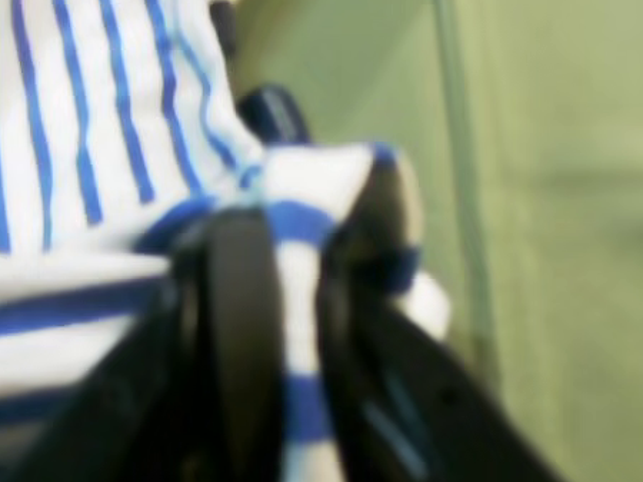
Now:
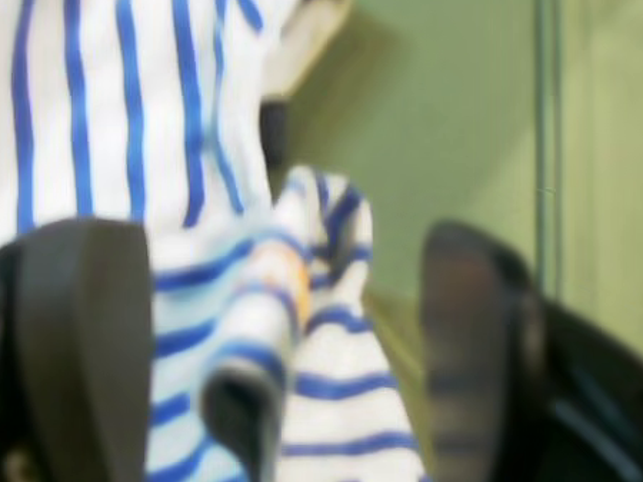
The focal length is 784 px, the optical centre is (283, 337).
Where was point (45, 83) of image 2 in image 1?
[38, 21]
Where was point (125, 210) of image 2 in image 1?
[111, 99]
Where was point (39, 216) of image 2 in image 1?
[46, 112]
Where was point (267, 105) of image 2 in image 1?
[215, 3]
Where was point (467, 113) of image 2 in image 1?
out of view
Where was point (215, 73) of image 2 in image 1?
out of view
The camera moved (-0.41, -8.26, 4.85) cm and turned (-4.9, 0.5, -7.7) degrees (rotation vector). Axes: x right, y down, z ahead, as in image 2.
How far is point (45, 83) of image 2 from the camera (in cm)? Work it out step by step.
Same point in image 1: (38, 21)
Lens distortion: small
With the camera's turn undone = (38, 21) rotated by (4.9, -0.5, 7.7) degrees = (71, -93)
Parallax in y = -93 − 83 = -176 px
Pixels from centre = -93 − 337 = -430 px
Depth = (focal length × move down − pixels from centre × move ahead) / parallax = (784 × (-8.26) − (-430) × 4.85) / (-176) = (-6475.84 − (-2085.5)) / (-176) = -4390.34 / (-176) = 24.9 cm
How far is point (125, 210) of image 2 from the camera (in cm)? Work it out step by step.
Same point in image 1: (111, 99)
Lens distortion: small
With the camera's turn undone = (111, 99) rotated by (4.9, -0.5, 7.7) degrees = (137, 1)
Parallax in y = 1 − 210 = -209 px
Pixels from centre = 1 − 337 = -336 px
Depth = (focal length × move down − pixels from centre × move ahead) / parallax = (784 × (-8.26) − (-336) × 4.85) / (-209) = (-6475.84 − (-1629.6)) / (-209) = -4846.24 / (-209) = 23.2 cm
